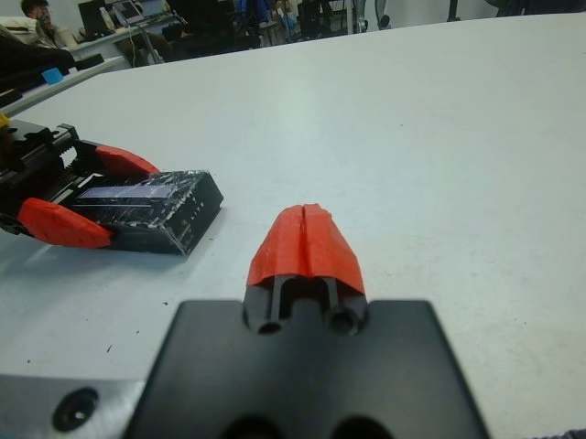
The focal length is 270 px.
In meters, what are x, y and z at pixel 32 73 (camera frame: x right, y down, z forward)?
(-0.730, -0.443, 0.709)

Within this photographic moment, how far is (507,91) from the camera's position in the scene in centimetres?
24.3

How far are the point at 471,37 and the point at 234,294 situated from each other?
0.47m

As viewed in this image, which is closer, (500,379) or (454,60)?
(500,379)

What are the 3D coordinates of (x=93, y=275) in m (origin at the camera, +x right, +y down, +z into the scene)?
(-0.129, 0.024, 0.168)

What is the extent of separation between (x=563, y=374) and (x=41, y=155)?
293 mm

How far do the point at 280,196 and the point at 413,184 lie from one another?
8.8 cm

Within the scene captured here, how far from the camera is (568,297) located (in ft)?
0.35

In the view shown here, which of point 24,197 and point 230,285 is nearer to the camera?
point 230,285

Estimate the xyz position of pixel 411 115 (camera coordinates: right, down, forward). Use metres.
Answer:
(0.098, -0.108, 0.243)

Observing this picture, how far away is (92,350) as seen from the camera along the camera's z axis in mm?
131

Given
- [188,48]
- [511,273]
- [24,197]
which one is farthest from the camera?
[188,48]

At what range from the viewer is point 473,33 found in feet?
1.27

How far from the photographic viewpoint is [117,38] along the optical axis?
4.705 ft

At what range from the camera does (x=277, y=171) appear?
0.22m

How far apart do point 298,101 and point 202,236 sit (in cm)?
21.9

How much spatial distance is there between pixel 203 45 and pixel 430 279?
5.993 feet

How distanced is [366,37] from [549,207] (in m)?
0.46

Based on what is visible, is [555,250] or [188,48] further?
[188,48]

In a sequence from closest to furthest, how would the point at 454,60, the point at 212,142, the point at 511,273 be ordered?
the point at 511,273 < the point at 212,142 < the point at 454,60

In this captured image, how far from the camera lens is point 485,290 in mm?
115

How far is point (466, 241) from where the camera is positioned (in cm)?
13.5

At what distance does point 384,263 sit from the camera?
0.14 meters
